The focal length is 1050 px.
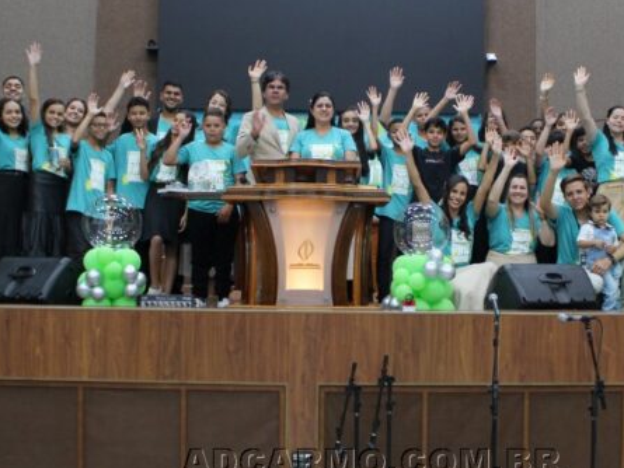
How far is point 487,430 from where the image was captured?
513 cm

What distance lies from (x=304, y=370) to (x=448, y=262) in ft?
3.04

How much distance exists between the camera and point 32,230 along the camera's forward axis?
6.87 meters

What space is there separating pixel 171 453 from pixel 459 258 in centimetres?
216

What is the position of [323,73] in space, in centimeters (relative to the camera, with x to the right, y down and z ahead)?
(10, -148, 966)

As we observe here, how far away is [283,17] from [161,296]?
15.5ft

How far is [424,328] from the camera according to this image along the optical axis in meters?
5.12

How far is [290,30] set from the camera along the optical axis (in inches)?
382

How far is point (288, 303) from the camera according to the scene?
5729mm

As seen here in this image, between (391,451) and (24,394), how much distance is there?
5.95ft

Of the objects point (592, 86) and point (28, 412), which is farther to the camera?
point (592, 86)

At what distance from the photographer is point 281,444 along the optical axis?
16.8ft

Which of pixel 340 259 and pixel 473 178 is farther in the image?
pixel 473 178

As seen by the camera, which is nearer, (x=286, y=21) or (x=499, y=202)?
(x=499, y=202)

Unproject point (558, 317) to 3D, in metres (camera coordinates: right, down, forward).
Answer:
(1.14, 0.39, 4.82)

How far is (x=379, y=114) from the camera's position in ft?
29.1

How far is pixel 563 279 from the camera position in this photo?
5453mm

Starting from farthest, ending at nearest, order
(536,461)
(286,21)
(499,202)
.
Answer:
(286,21) → (499,202) → (536,461)

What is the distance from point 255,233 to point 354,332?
109 centimetres

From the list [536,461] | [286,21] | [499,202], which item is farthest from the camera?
[286,21]

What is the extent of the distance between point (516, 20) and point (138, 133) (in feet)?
14.8

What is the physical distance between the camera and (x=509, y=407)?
5122 millimetres

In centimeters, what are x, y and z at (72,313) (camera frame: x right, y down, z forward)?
(-117, 39, 522)
